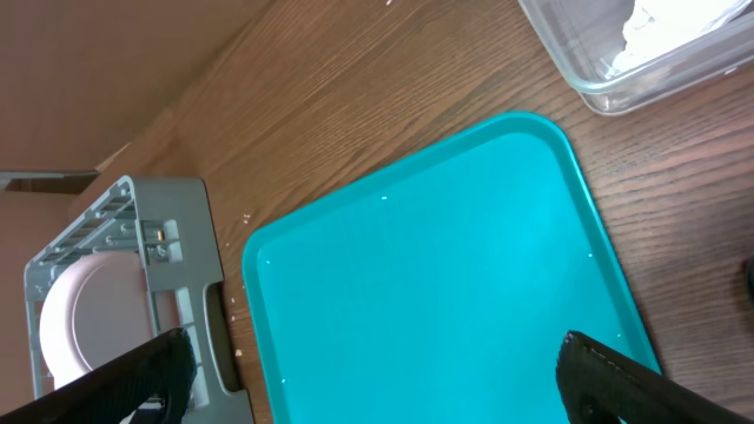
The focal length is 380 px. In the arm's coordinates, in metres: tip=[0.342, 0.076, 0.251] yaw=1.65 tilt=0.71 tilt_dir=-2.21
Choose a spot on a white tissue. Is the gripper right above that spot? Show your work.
White tissue: pixel (668, 22)
Spot straight below the gripper: (547, 257)
Gap right in the picture ≈ 0.078 m
Gap up in the picture ≈ 0.157 m
Picture right, in the arm's axes = (cos(yaw), sin(yaw)) = (cos(1.65), sin(1.65)) = (-0.079, 0.997)
Picture up, in the arm's axes = (-sin(yaw), cos(yaw)) = (-0.997, -0.079)
Move = gap right × picture right + gap up × picture up = 0.078 × (-0.079, 0.997) + 0.157 × (-0.997, -0.079) = (-0.163, 0.065) m
Goal = tip + move = (0.342, 0.076) + (-0.163, 0.065) = (0.179, 0.141) m
Length of the move = √((-0.163)² + 0.065²) = 0.175 m
Lined up (within 0.02 m)? 0.175 ≥ 0.02, so no
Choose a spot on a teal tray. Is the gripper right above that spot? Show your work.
Teal tray: pixel (425, 280)
Spot straight below the gripper: (547, 257)
Gap right in the picture ≈ -0.110 m
Gap up in the picture ≈ -0.029 m
Picture right, in the arm's axes = (cos(yaw), sin(yaw)) = (cos(1.65), sin(1.65)) = (-0.079, 0.997)
Picture up, in the arm's axes = (-sin(yaw), cos(yaw)) = (-0.997, -0.079)
Move = gap right × picture right + gap up × picture up = -0.110 × (-0.079, 0.997) + (-0.029) × (-0.997, -0.079) = (0.038, -0.107) m
Goal = tip + move = (0.342, 0.076) + (0.038, -0.107) = (0.380, -0.031) m
Length of the move = √(0.038² + (-0.107)²) = 0.114 m
Lined up (within 0.02 m)? 0.114 ≥ 0.02, so no
